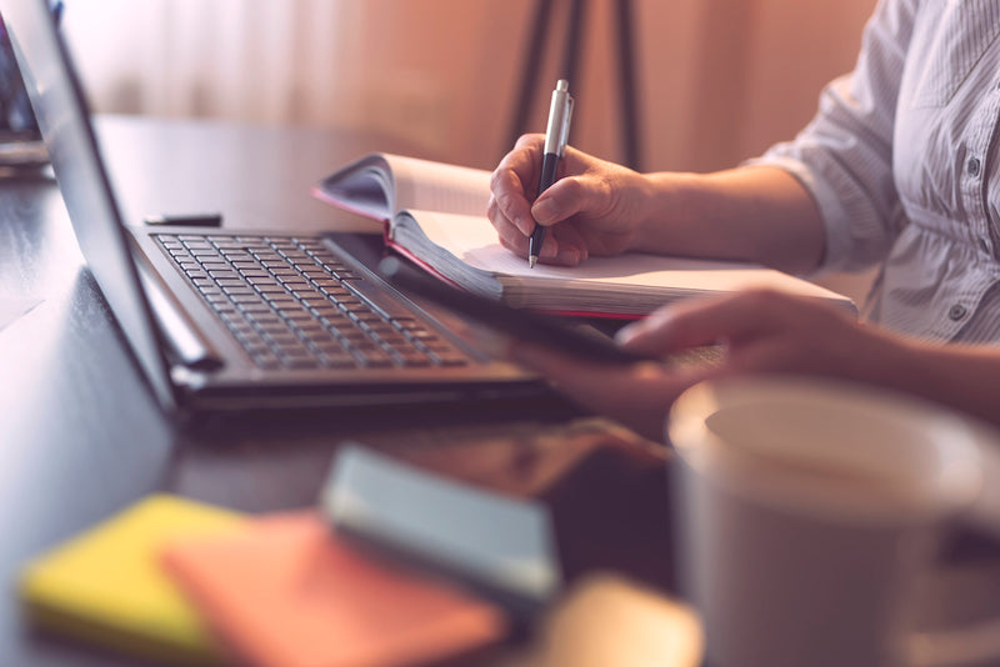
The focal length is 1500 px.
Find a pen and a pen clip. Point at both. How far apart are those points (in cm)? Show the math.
Pen: at (553, 156), depth ~ 103.3 cm
Pen clip: at (565, 125), depth ~ 104.1 cm
Gap in the image plane ~ 2.4 cm
Depth gap = 104.1 - 103.3 = 0.8 cm
Total distance = sqrt(gap in the image plane**2 + depth gap**2) = sqrt(2.4**2 + 0.8**2) = 2.5 cm
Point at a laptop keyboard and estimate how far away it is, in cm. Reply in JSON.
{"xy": [301, 304], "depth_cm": 87.1}
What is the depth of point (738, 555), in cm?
58.5
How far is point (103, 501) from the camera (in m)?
0.680
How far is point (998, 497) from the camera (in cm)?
57.1
